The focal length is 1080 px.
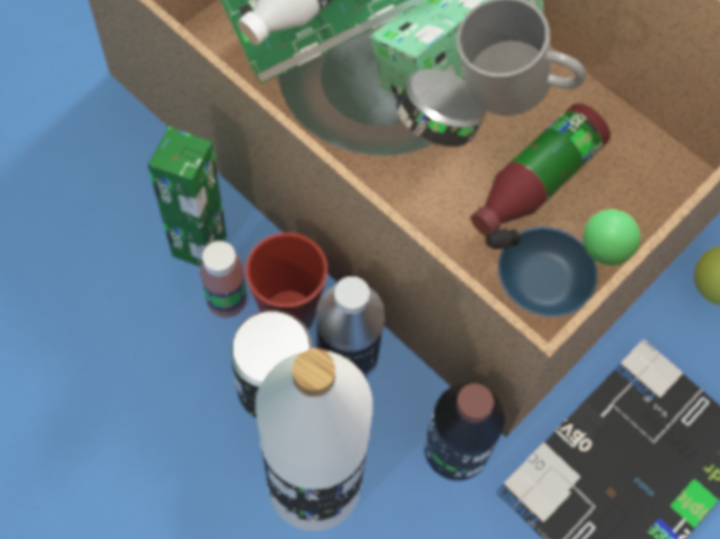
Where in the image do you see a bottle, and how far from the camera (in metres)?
[222,279], 1.024 metres

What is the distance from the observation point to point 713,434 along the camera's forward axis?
1.052 metres

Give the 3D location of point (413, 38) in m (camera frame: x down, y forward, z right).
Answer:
(-0.234, 1.083, 0.055)

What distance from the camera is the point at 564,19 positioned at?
1.202 metres

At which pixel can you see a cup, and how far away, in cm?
(287, 276), 108.1 cm

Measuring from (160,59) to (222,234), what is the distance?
19.0 cm

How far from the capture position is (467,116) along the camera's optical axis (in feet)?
3.394

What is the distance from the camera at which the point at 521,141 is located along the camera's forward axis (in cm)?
119.5

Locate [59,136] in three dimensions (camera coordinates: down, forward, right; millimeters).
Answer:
(-148, 1181, -332)

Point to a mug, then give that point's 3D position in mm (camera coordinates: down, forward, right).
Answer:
[507, 49], at (-219, 1063, 146)

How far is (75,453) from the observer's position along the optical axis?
103.1cm

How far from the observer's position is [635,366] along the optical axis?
107.9cm

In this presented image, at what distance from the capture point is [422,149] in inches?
46.69

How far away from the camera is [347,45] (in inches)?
48.76
